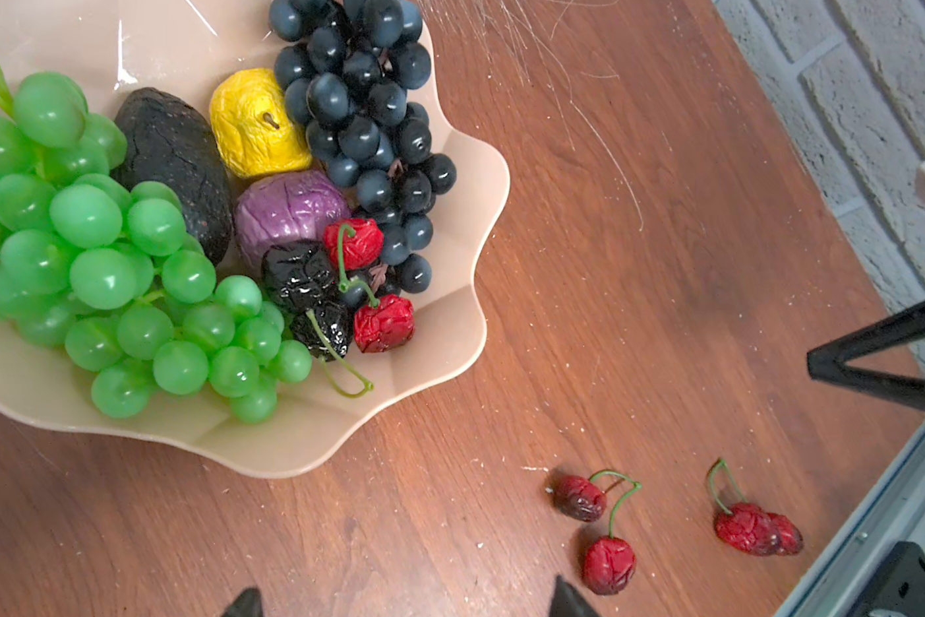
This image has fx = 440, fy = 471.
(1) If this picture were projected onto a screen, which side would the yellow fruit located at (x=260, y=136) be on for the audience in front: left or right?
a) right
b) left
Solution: b)
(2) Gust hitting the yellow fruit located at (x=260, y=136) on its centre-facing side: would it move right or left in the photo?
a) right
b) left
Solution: b)
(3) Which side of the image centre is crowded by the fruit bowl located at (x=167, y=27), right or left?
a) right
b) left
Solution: b)
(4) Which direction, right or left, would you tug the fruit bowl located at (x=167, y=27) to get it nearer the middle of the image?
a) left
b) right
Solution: b)
